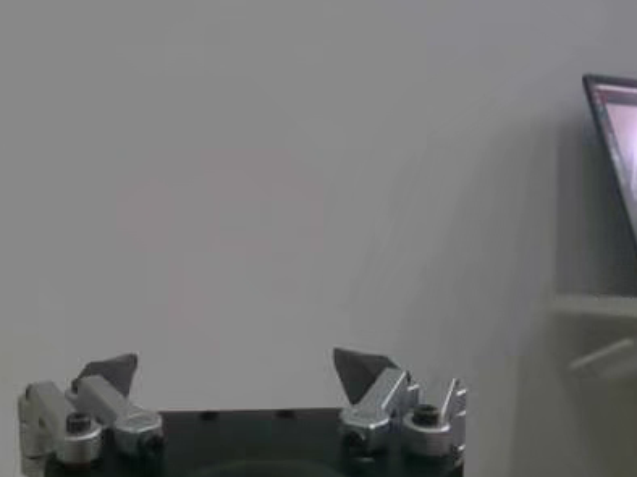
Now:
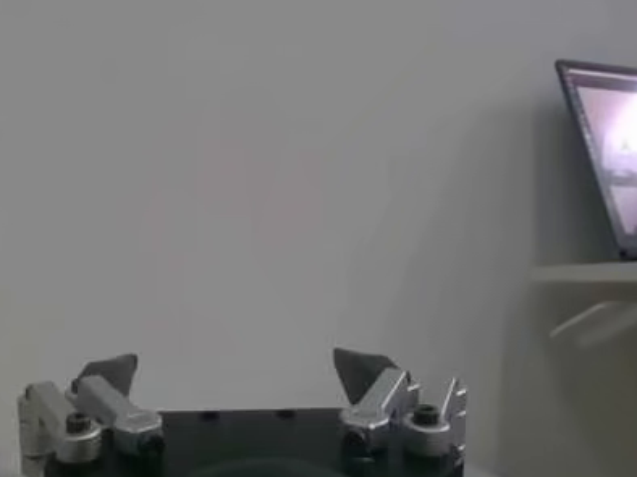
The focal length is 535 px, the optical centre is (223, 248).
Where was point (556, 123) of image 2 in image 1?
[582, 142]
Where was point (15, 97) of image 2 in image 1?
[15, 108]
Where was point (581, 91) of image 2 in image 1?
[609, 108]
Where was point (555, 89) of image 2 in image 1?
[581, 105]
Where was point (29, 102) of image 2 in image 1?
[30, 113]
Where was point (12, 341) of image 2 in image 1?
[7, 359]
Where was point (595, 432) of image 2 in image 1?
[616, 469]
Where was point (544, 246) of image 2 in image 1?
[565, 271]
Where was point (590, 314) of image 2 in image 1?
[614, 348]
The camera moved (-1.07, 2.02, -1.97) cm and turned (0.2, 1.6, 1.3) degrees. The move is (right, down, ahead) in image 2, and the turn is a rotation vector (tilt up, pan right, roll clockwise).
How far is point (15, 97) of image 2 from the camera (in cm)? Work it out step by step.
In image 1: (15, 108)
Lens distortion: small
With the camera's turn undone = (15, 108) rotated by (-0.2, -1.6, -1.3) degrees = (-5, 113)
Parallax in x = -5 − 15 = -20 px
Pixels from centre = -5 − 223 = -228 px
Depth = (focal length × move right − pixels from centre × move ahead) ÷ parallax = (535 × (-1.07) − (-228) × (-1.97)) ÷ (-20) = (-572.45 − 449.16) ÷ (-20) = -1021.61 ÷ (-20) = 51.1 cm
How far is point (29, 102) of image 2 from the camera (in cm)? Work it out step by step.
In image 1: (30, 113)
Lens distortion: small
With the camera's turn undone = (30, 113) rotated by (-0.2, -1.6, -1.3) degrees = (10, 118)
Parallax in x = 10 − 29 = -19 px
Pixels from centre = 10 − 223 = -213 px
Depth = (focal length × move right − pixels from centre × move ahead) ÷ parallax = (535 × (-1.07) − (-213) × (-1.97)) ÷ (-19) = (-572.45 − 419.61) ÷ (-19) = -992.06 ÷ (-19) = 52.2 cm
